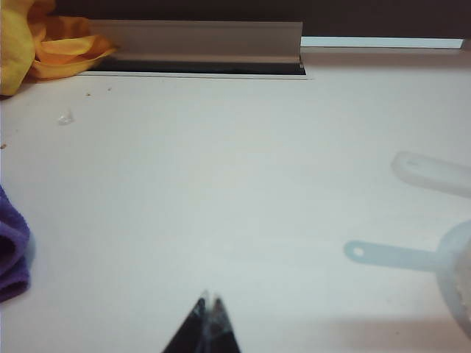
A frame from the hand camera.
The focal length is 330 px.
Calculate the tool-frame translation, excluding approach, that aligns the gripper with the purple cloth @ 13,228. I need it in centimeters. You'd move 16.2 cm left and 7.5 cm down.
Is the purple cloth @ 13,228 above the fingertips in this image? Yes.
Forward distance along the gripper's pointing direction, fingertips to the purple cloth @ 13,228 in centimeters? Something like 13.4 cm.
